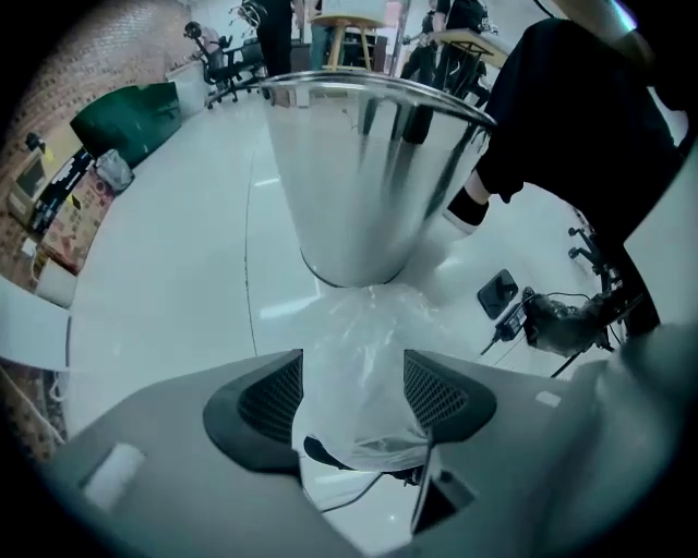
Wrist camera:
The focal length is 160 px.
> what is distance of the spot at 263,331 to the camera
About 280 mm from the camera.
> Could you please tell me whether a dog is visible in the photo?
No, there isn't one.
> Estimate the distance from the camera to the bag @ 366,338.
295 mm from the camera.
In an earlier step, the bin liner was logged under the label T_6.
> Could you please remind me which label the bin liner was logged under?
T_6
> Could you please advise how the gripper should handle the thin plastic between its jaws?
Grip it gently and avoid tearing it.
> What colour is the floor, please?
White
